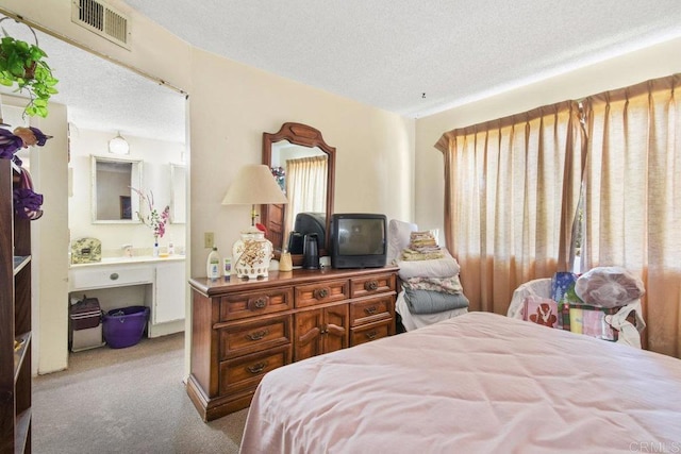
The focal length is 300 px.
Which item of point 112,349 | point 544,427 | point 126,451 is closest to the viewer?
point 544,427

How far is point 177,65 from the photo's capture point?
6.81 ft

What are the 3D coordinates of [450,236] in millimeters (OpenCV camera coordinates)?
(1156, 100, 3184)

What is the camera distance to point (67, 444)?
5.49 feet

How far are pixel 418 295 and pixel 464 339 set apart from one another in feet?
4.22

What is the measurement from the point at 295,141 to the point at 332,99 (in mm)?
671

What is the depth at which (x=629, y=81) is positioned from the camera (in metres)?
2.19

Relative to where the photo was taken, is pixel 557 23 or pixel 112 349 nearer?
pixel 557 23

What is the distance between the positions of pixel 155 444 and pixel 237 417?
17.4 inches

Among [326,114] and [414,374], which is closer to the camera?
[414,374]

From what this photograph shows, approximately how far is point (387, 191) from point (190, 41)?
2237mm

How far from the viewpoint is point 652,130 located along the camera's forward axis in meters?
2.03

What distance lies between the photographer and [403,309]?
273 centimetres

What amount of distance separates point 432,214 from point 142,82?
2.92m

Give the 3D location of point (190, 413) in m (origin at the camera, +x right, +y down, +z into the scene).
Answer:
(-0.97, 1.21, 1.97)

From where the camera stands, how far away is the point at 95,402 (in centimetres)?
207

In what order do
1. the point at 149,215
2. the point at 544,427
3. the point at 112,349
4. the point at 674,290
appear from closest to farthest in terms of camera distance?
the point at 544,427, the point at 674,290, the point at 112,349, the point at 149,215

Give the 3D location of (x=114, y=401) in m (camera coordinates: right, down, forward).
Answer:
(-1.55, 1.20, 2.08)

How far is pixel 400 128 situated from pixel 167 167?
9.18 feet

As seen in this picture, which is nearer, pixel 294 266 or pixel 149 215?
pixel 294 266

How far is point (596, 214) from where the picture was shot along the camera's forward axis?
2.29 meters

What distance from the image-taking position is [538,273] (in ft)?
8.38

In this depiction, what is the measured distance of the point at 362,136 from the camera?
320 centimetres
